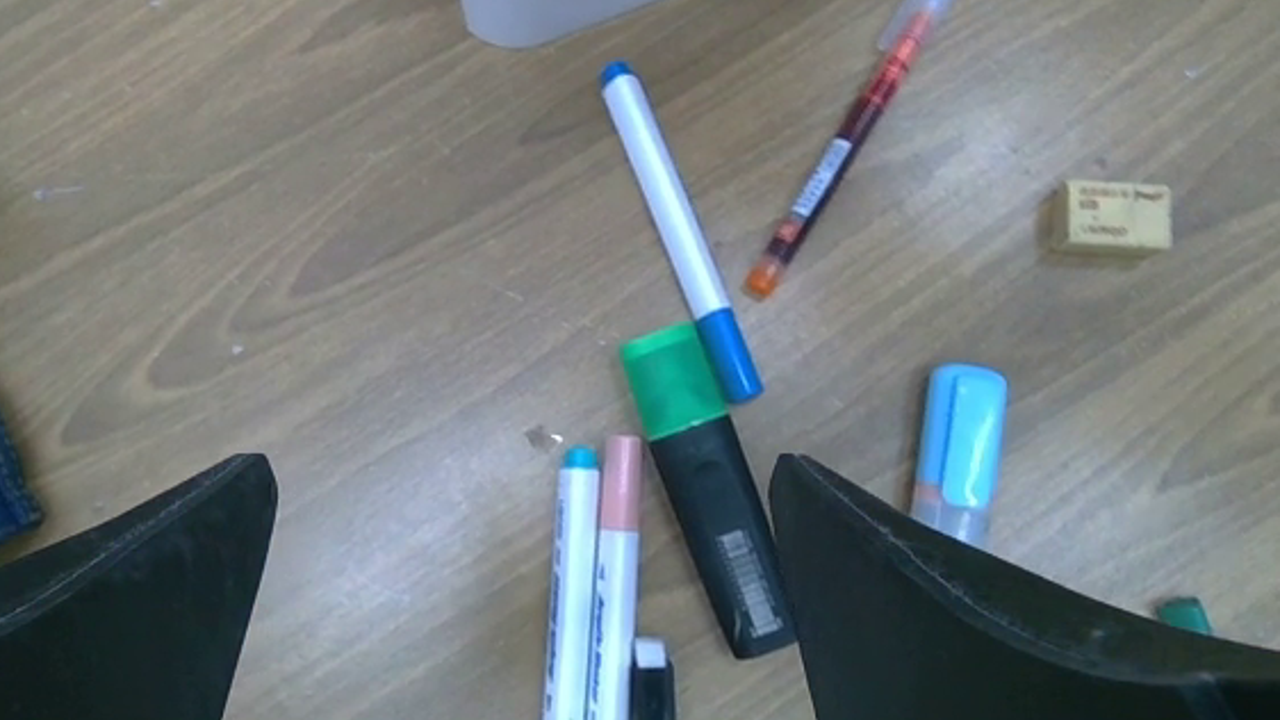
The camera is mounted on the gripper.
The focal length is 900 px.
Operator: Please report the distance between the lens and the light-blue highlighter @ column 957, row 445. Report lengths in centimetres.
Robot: approximately 27.4 centimetres
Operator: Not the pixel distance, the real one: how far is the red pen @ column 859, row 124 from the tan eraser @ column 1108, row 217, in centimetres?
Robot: approximately 8.5 centimetres
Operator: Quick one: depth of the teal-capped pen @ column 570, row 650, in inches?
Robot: approximately 10.9 inches
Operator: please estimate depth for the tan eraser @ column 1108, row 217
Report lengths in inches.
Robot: approximately 11.3 inches
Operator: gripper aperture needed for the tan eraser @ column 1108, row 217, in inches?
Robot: approximately 1.0 inches
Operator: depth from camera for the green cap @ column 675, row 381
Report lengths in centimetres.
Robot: approximately 28.2 centimetres
